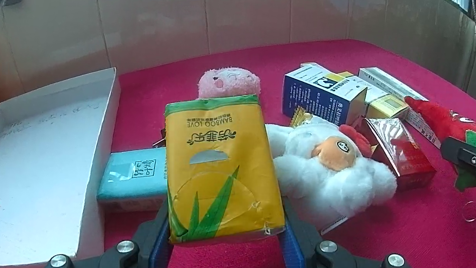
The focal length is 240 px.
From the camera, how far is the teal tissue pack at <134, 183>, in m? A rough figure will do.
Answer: Roughly 0.16 metres.
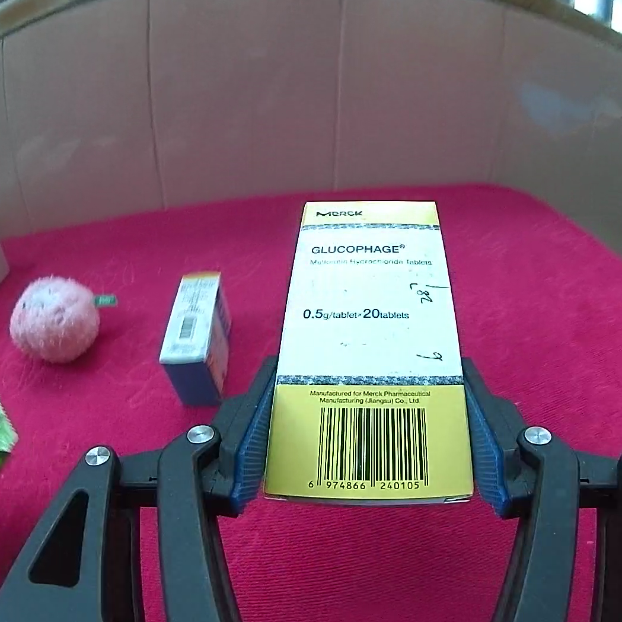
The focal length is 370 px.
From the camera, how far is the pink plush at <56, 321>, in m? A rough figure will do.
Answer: Roughly 0.16 metres.
